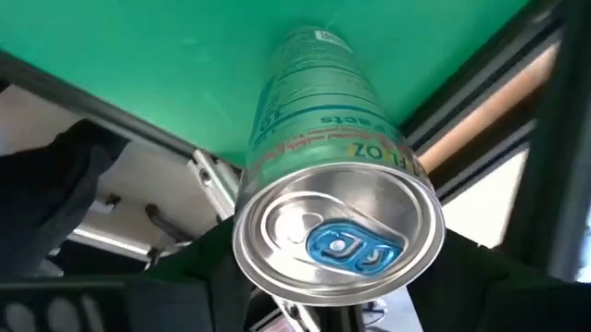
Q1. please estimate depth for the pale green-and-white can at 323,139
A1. It's roughly 0.070 metres from the lens.

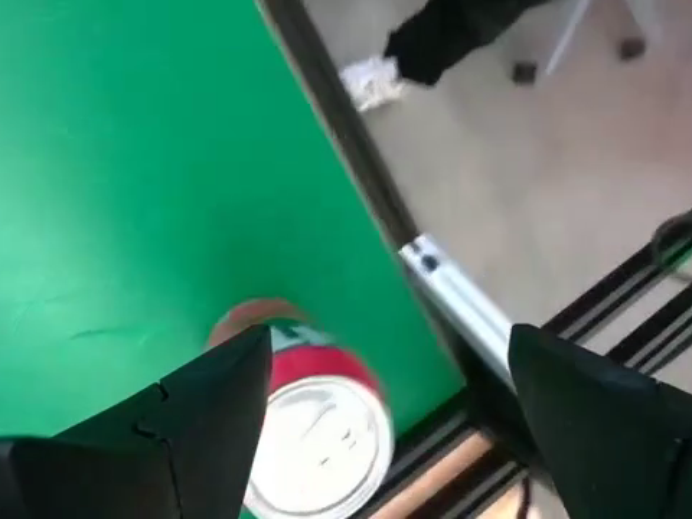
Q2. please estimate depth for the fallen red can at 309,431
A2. It's roughly 0.179 metres from the lens.

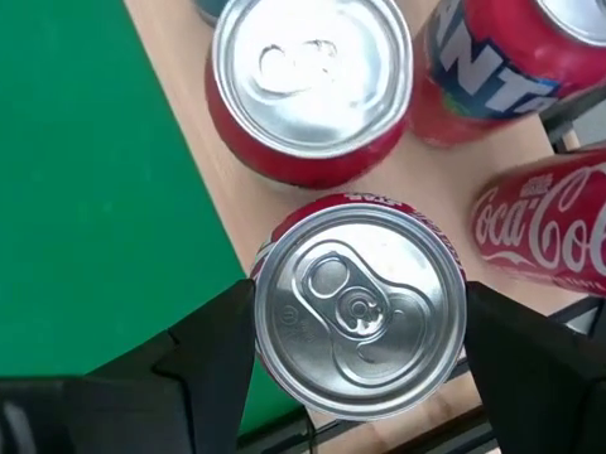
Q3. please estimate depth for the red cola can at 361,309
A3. It's roughly 0.098 metres from the lens.

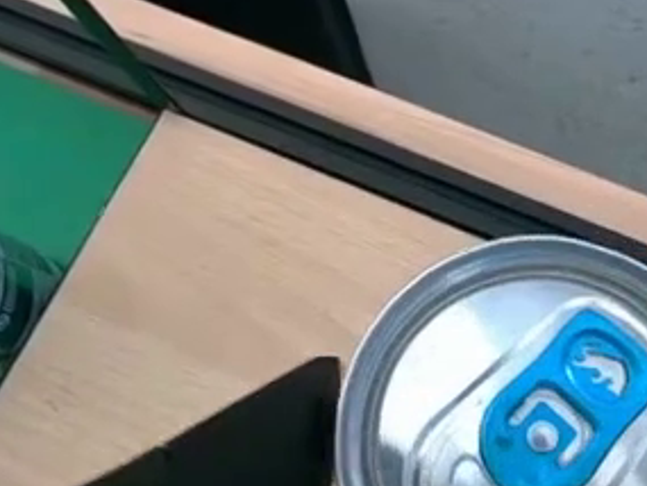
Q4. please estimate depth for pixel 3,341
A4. It's roughly 0.269 metres from the lens.

